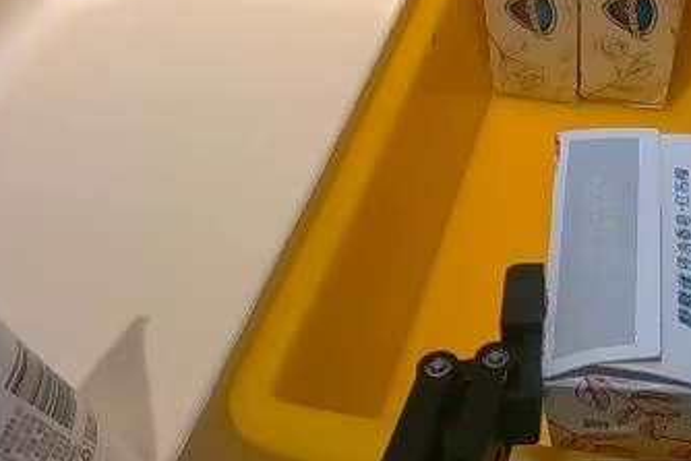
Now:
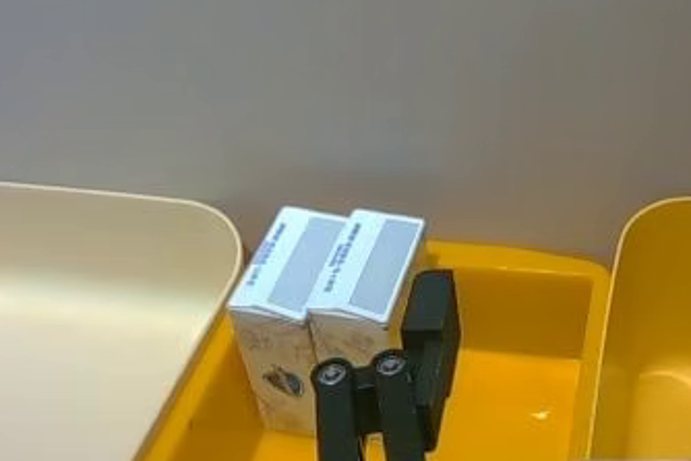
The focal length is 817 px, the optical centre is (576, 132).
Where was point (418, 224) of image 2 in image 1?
out of view
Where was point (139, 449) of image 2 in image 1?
[381, 54]
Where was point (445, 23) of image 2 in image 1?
out of view
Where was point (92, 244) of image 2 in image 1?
out of view
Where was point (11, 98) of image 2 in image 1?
out of view
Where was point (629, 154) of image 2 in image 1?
out of view
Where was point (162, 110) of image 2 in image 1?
out of view
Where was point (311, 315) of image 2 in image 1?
out of view
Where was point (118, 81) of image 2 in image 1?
out of view
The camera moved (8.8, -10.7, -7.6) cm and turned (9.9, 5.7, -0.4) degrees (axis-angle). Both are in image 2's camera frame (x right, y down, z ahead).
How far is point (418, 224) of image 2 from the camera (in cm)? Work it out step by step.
In image 1: out of view, so can't triangulate
Estimated depth: about 37.8 cm
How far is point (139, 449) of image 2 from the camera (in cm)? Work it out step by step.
In image 1: (381, 54)
Lens distortion: small
Corrected for the turn = (381, 54) rotated by (-9.9, -5.7, 0.4) degrees = (293, 194)
Disparity in y = 194 - 449 = -255 px
Pixels from centre = 194 - 132 = 62 px
Depth = (focal length * move down - pixels from centre * move ahead) / disparity = (817 * (-10.7) - 62 * (-7.6)) / (-255) = (-8741.9 - (-471.2)) / (-255) = -8270.7 / (-255) = 32.4 cm
